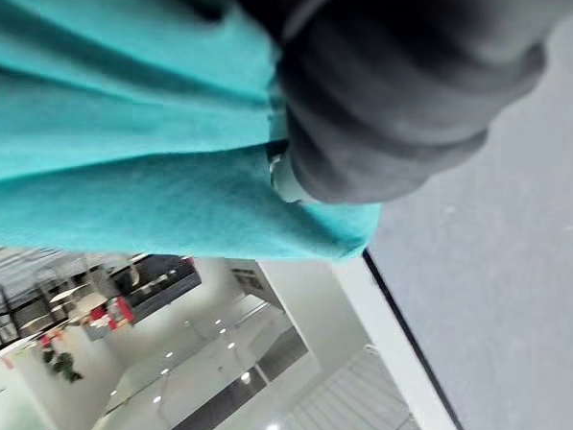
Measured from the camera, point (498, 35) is 5 centimeters away.
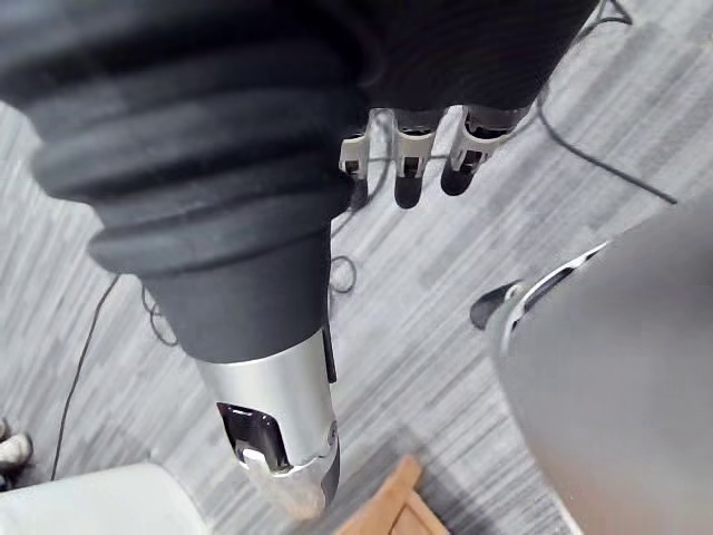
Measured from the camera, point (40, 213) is 126 centimeters away.
